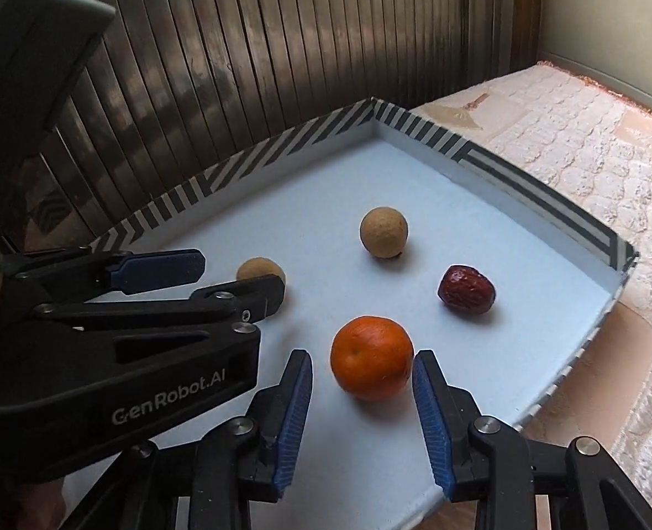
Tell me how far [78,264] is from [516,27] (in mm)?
754

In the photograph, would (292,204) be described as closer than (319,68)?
Yes

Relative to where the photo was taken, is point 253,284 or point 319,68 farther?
point 319,68

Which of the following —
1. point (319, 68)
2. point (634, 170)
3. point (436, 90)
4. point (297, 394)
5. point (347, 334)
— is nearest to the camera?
point (297, 394)

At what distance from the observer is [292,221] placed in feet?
0.72

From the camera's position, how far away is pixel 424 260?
181 millimetres

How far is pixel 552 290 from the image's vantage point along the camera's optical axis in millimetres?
153

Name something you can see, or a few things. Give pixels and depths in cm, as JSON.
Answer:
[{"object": "quilted mat", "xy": [630, 191], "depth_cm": 19.4}, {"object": "mandarin", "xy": [371, 357], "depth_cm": 11.8}]

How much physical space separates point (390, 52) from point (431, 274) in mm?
374

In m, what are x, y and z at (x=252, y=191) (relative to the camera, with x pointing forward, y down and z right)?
(0.244, -0.054, -0.055)

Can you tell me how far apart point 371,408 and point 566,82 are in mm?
523

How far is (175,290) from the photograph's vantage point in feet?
0.64

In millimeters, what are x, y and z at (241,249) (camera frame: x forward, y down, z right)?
(210, -10, -54)

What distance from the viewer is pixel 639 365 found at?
11.4cm

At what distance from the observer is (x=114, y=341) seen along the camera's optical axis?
65mm

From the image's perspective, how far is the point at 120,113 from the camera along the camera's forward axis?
0.798 feet

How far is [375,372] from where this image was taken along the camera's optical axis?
11.7 cm

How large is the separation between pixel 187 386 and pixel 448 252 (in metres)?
0.15
